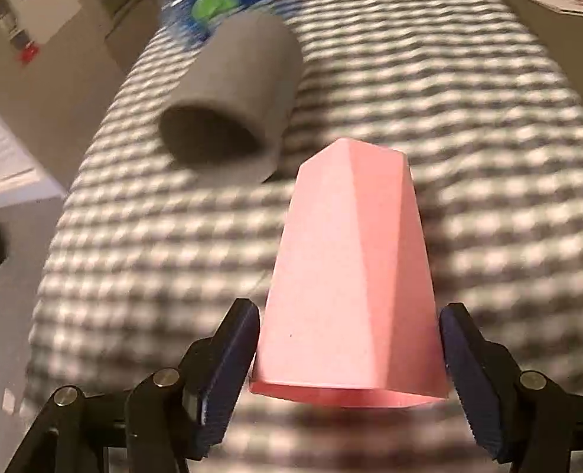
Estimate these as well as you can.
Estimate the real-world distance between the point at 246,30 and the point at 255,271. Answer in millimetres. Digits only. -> 140
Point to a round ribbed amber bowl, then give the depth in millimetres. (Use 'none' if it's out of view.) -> none
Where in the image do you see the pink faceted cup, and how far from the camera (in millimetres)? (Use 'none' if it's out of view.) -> 351,283, 102 mm
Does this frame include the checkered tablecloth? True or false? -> true
